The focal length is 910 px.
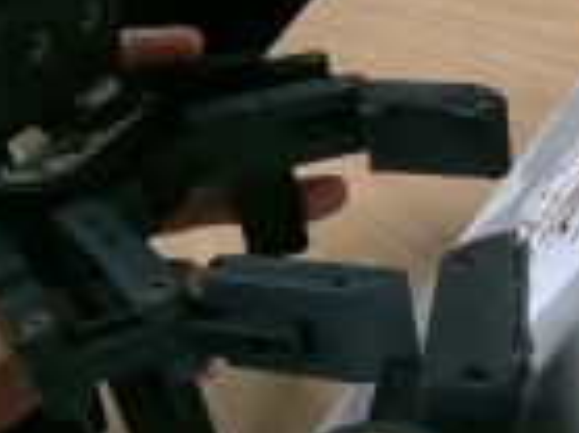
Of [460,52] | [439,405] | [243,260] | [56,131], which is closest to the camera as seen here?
[439,405]

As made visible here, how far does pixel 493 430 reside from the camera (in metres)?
0.072

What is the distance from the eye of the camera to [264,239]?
26.8 cm

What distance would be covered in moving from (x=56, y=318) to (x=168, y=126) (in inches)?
2.93

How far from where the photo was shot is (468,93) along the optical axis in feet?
0.757

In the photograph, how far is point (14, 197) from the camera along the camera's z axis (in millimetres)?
223

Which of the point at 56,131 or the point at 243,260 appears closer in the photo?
the point at 243,260

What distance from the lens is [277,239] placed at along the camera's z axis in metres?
0.267

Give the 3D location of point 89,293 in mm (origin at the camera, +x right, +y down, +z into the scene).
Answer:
(-41, 17, 213)

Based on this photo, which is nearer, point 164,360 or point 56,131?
point 164,360

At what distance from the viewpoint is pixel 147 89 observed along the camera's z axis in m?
0.260

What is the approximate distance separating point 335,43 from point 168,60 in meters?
0.199

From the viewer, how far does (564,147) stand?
197mm

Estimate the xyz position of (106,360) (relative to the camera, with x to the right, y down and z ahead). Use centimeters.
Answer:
(-3.4, 2.8, 18.9)

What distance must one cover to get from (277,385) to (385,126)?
0.126 m

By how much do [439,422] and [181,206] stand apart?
19.3 cm

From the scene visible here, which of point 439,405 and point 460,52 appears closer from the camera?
point 439,405

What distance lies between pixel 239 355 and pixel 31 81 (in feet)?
0.288

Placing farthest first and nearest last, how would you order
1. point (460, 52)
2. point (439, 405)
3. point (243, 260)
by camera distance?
point (460, 52) → point (243, 260) → point (439, 405)

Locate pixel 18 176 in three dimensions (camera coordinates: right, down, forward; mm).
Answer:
(-59, -9, 227)

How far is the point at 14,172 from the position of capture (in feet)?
0.749

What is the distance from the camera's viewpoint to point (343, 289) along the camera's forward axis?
17.1 centimetres
